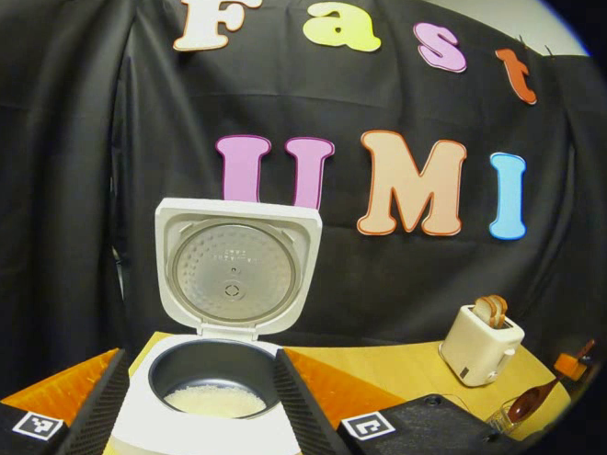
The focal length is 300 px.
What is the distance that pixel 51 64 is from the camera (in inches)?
14.07

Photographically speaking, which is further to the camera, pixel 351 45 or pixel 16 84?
pixel 351 45

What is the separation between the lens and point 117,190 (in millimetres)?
623

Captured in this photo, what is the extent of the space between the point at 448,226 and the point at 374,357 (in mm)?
430

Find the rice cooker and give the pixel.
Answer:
[208, 433]

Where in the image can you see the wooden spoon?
(524, 403)

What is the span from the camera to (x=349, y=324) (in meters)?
0.804

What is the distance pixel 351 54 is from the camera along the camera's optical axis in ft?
2.283

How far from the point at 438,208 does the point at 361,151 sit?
0.271 m

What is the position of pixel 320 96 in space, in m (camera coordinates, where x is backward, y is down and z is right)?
(-0.701, -0.377, 0.068)

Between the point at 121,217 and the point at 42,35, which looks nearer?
the point at 42,35

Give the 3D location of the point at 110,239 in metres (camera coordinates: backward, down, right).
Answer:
(-0.632, 0.036, -0.486)

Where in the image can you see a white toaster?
(480, 343)

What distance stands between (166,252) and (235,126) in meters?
0.473

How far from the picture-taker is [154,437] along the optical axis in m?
0.192

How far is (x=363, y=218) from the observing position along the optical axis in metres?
0.741

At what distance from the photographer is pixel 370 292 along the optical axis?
788 millimetres

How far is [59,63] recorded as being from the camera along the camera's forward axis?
0.378m

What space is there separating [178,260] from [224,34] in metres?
0.766
